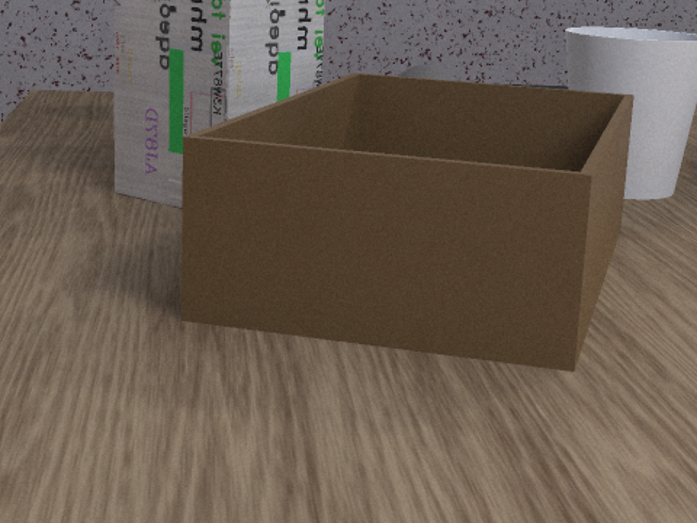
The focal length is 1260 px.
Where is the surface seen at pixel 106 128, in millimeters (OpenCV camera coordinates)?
(-145, -80, 757)

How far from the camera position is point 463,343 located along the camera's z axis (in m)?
0.384

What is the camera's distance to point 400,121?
0.572 meters

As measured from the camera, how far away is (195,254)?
402 mm

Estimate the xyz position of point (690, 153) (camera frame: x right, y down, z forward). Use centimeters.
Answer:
(20.9, -6.6, 76.3)

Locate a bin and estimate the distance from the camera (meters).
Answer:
(410, 217), 0.379 meters

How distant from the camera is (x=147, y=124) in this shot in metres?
0.564

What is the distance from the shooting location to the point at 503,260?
37.4 cm

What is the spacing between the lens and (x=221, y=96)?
53.3 cm

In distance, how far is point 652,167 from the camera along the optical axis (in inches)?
24.32

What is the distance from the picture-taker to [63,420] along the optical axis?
326mm

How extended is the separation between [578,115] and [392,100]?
0.084 meters

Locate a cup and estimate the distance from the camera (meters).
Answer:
(655, 89), 0.601 meters
